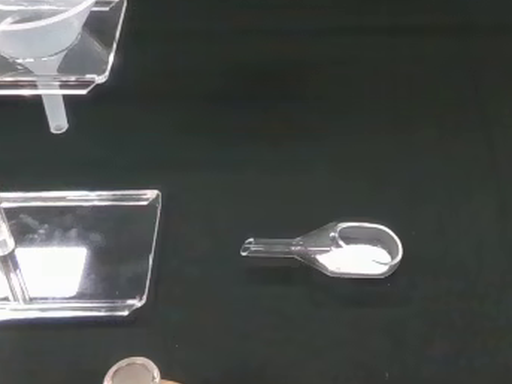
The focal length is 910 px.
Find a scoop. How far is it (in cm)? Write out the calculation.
Location: (344, 248)
Opposite edges: (242, 249), (402, 249)
Size in pixels = 402 - 242 = 160 px
Real size ≈ 10.7 cm
Depth = focal length * real size / size in pixels = 910 * 10.7 / 160 = 60.9 cm
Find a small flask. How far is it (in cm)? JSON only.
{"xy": [130, 383], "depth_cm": 46.3}
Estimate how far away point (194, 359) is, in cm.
55.3
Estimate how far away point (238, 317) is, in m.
0.57
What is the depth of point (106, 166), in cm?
67.2
